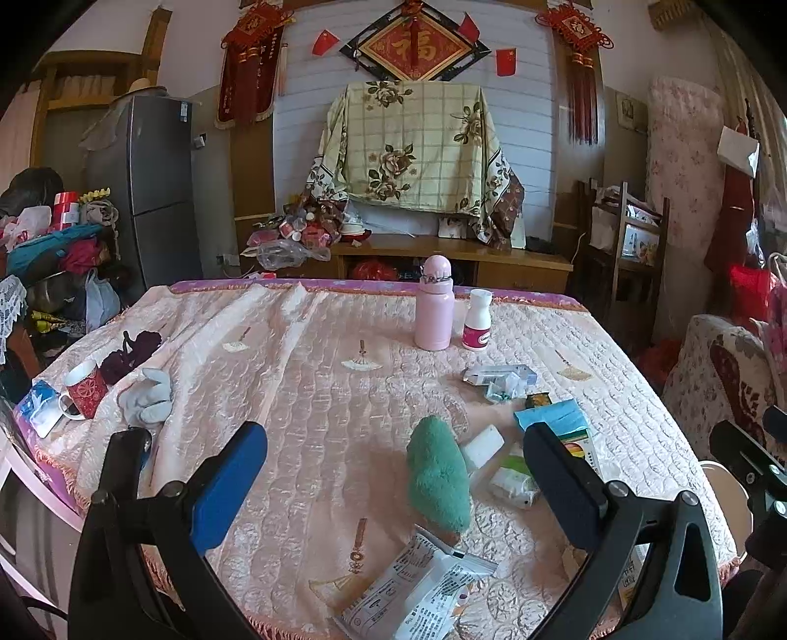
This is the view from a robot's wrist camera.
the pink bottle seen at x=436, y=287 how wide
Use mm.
66
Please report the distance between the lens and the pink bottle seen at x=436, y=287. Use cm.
49.5
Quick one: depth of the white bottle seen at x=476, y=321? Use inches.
20.8
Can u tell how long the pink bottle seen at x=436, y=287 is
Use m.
0.171
